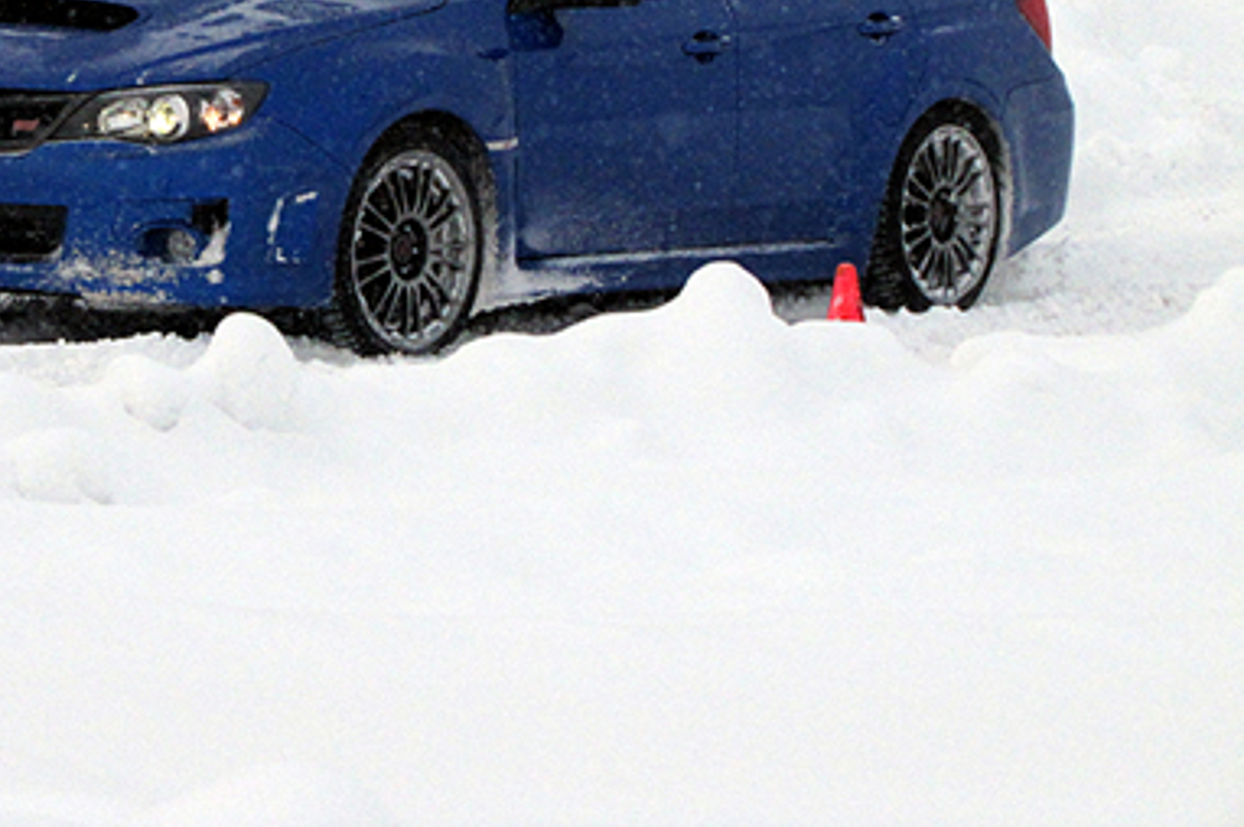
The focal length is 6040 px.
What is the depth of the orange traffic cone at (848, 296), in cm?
1532.0
